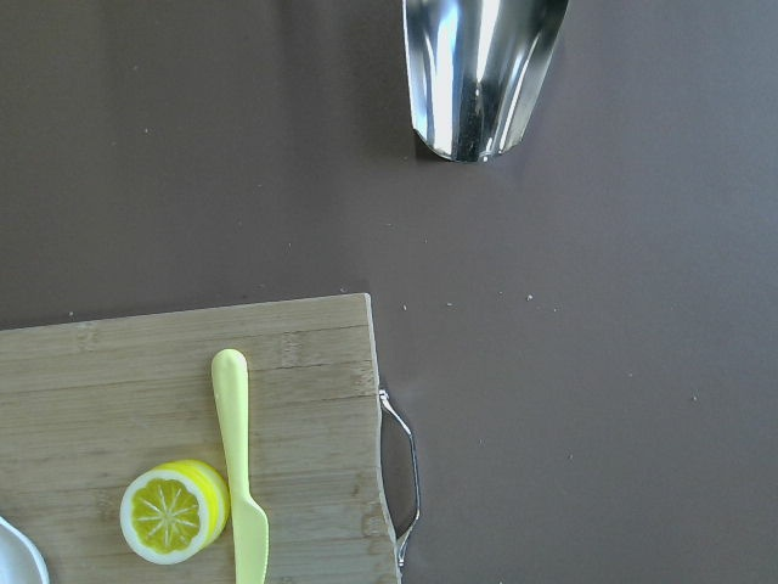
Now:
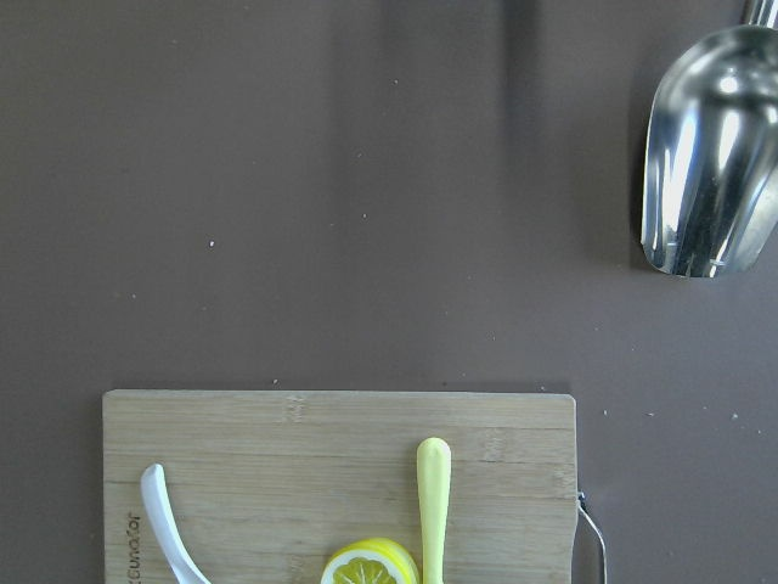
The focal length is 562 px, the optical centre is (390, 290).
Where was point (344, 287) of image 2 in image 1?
[132, 208]
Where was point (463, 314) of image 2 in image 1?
[256, 223]
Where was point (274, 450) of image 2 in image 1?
[69, 383]
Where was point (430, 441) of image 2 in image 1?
[224, 352]
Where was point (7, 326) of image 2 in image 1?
out of view
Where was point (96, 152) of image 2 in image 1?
out of view
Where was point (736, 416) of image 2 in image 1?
[531, 297]
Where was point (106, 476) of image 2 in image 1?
out of view
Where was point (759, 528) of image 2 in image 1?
[563, 406]
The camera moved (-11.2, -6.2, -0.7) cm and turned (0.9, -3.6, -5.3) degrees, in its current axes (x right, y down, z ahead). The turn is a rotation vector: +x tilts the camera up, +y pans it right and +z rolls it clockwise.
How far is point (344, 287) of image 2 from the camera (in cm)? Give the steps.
In image 1: (132, 208)
Lens distortion: small
With the camera's turn undone = (132, 208) rotated by (-0.9, 3.6, 5.3) degrees = (182, 198)
Shift in x = 182 - 344 = -162 px
Pixels from centre = 182 - 390 = -208 px
Depth = (focal length × move right - pixels from centre × move ahead) / shift = (562 × (-11.2) - (-208) × (-0.7)) / (-162) = (-6294.4 - 145.6) / (-162) = -6440 / (-162) = 39.8 cm
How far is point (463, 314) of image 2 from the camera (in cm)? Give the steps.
In image 1: (256, 223)
Lens distortion: small
With the camera's turn undone = (256, 223) rotated by (-0.9, 3.6, 5.3) degrees = (299, 222)
Shift in x = 299 - 463 = -164 px
Pixels from centre = 299 - 390 = -91 px
Depth = (focal length × move right - pixels from centre × move ahead) / shift = (562 × (-11.2) - (-91) × (-0.7)) / (-164) = (-6294.4 - 63.7) / (-164) = -6358.1 / (-164) = 38.8 cm
